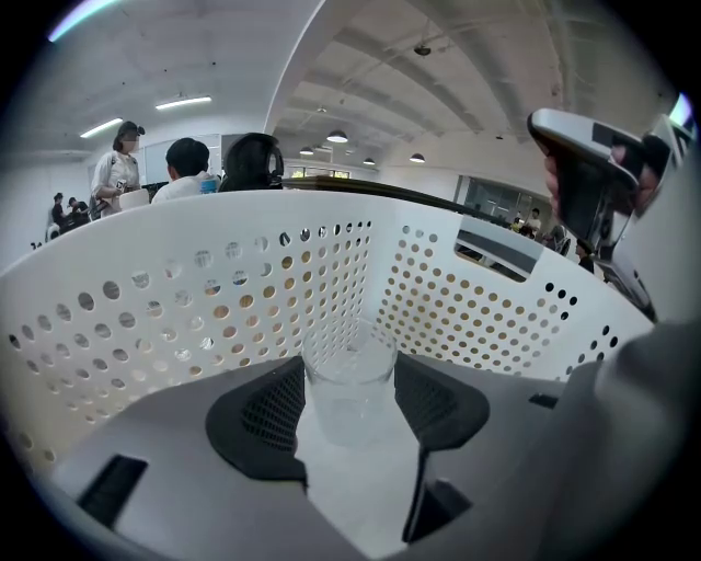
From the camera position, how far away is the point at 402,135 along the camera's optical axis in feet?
16.176

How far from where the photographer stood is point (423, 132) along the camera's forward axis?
14.713 ft

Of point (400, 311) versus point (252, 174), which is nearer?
point (400, 311)

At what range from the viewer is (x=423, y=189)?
5.635 m

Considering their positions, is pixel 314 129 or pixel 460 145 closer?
pixel 460 145

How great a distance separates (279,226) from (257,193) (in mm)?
23

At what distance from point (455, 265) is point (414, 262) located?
44 mm

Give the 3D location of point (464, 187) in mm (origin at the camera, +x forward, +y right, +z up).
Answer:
(4880, 4276, 3190)

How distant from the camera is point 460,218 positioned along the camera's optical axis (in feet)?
0.439

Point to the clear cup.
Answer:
[348, 400]

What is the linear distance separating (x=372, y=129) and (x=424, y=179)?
2.658m

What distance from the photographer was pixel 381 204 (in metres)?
0.166

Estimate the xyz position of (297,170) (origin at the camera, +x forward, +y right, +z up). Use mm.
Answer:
(5841, -2021, 4212)

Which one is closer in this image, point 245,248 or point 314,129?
point 245,248

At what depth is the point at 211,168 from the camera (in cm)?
306.3

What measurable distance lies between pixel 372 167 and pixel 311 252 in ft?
27.408

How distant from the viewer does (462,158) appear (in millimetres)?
4217

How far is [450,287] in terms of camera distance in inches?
6.13
